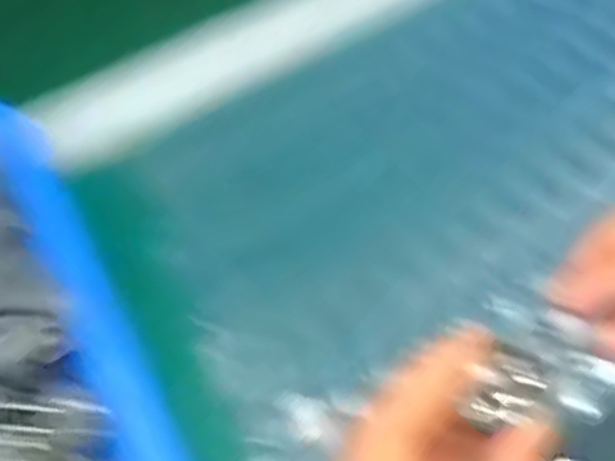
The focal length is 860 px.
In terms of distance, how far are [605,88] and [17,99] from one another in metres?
0.566

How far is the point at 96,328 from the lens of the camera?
37.7 cm

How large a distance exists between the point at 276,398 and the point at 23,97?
54.1cm

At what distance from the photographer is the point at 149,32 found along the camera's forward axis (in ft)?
2.496

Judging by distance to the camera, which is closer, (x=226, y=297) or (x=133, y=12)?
(x=226, y=297)

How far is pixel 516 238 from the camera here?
1.255ft

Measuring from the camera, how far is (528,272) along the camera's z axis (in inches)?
14.68

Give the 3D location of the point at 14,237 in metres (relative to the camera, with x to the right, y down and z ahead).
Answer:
(-0.125, 0.002, 0.389)

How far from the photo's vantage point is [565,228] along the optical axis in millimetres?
382

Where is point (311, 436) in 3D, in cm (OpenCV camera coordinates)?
(0.3, 7.9, 35.0)

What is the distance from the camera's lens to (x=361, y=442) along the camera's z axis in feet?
0.836

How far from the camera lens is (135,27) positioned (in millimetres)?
761

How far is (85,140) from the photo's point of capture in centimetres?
81.9

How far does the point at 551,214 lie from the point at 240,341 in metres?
0.149

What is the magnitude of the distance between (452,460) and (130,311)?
0.176 meters

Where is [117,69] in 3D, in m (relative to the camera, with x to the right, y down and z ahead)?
(-0.170, -0.146, 0.785)

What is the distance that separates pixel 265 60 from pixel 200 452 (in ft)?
1.515

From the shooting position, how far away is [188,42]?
0.758 meters

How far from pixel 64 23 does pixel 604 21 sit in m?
0.504

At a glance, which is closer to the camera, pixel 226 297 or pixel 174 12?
pixel 226 297
